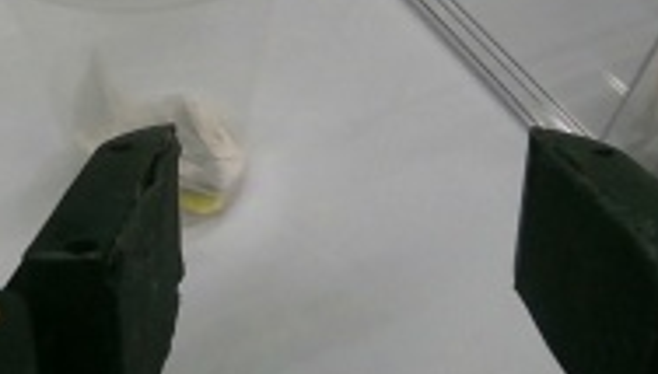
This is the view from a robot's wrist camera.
Depth check: is point [253, 180] in front of point [162, 43] from the camera's point of view? (yes/no)
=> no
Depth check: is point [264, 117] in front of point [631, 19] from the camera's point of view? (yes/no)
=> no
Depth check: is point [495, 103] in front of point [208, 225] from the camera's point of view? (yes/no)
=> no
Tell me the distance from the viewpoint to point [509, 228]. (in cm) Just the number.
=> 23.0
what's the real distance point [162, 43] to point [495, 103]
(in cm) Just the number.
=> 14.3
